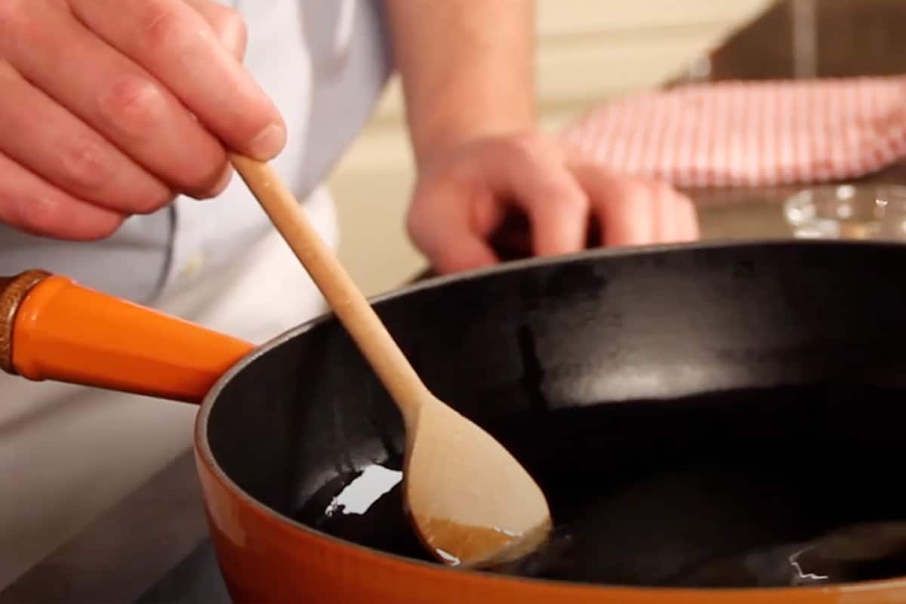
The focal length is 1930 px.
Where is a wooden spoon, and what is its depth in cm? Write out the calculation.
Position in the image: (436, 437)
Opposite edges: (237, 155), (513, 557)
Span in the image = √((513 − 237)² + (557 − 155)²) = 488 px
True span ≈ 19.5 cm
Distance = focal length × true span / span in the image = 1930 × 19.5 / 488 = 77.1 cm
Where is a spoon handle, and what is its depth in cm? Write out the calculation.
Position in the image: (334, 284)
Opposite edges: (234, 153), (418, 405)
Span in the image = √((418 − 234)² + (405 − 153)²) = 312 px
True span ≈ 12.5 cm
Distance = focal length × true span / span in the image = 1930 × 12.5 / 312 = 77.3 cm
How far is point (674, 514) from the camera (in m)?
0.805
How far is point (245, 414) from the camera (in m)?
0.773
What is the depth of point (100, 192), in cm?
79.7
